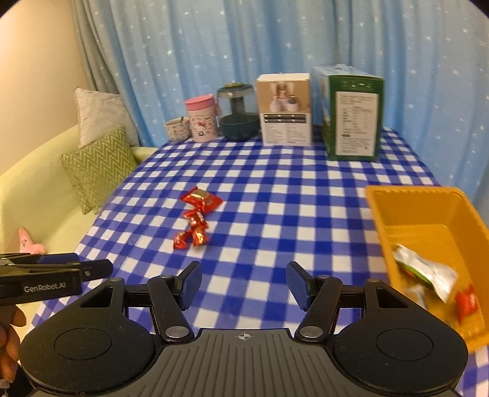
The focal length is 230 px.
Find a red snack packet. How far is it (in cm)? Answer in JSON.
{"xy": [201, 199], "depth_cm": 41.6}
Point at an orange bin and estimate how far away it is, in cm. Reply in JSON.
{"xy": [437, 222], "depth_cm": 29.9}
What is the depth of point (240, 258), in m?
0.335
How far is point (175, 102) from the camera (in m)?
1.017
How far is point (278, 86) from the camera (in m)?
0.490
